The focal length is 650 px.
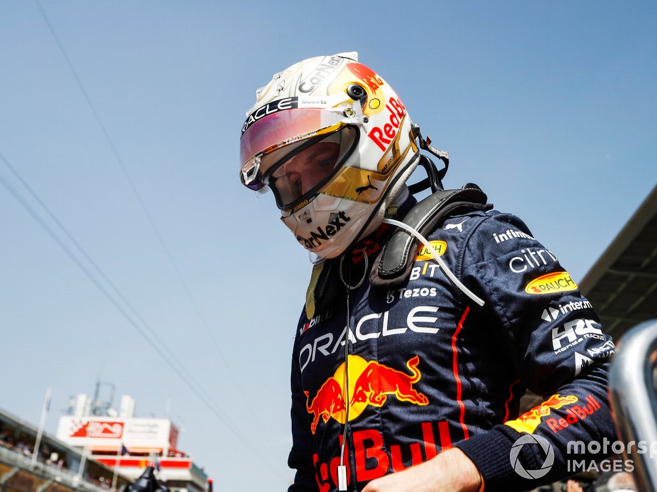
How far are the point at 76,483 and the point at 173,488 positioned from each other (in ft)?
118

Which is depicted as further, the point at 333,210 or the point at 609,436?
the point at 333,210

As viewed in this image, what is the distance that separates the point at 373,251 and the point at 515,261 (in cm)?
57

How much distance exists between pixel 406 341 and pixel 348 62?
1.26 metres

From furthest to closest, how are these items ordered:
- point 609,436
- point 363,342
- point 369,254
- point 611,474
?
point 611,474, point 369,254, point 363,342, point 609,436

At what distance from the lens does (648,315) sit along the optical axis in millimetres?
15787

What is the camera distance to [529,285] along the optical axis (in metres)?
1.71

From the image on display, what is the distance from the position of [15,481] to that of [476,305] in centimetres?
3522

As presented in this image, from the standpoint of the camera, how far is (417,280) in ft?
6.17

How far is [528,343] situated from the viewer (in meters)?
1.65

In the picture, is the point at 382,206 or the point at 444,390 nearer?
the point at 444,390

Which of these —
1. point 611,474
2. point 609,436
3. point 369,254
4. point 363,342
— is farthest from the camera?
point 611,474

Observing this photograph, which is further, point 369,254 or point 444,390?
point 369,254

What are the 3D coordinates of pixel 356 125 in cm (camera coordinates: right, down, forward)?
(10, -42, 226)

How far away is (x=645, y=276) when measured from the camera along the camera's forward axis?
45.6 ft

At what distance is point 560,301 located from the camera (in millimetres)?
1673

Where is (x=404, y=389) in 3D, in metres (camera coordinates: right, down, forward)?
(0.20, 0.38, 1.72)

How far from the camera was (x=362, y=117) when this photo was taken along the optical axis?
2.29m

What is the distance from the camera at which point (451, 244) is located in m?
1.90

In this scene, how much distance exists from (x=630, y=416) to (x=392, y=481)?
2.17 ft

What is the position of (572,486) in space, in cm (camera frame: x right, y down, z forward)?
(270, 267, 712)

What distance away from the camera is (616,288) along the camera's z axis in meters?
14.5

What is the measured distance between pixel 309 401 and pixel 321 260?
0.51 meters
